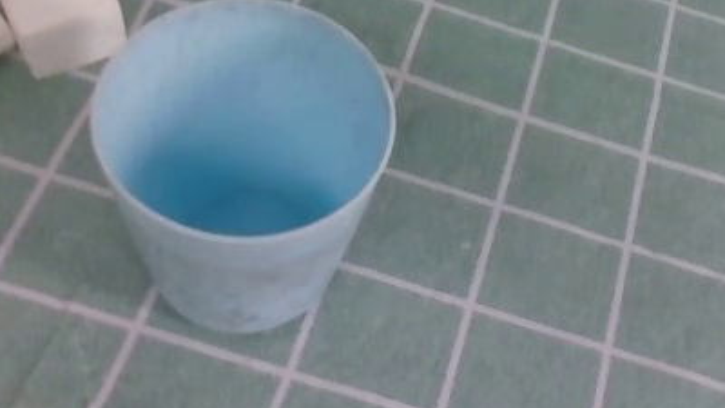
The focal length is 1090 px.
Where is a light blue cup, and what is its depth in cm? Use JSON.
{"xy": [243, 113], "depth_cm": 34.3}
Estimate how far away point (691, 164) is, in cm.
42.6
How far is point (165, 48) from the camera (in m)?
0.310
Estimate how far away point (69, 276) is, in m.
0.348
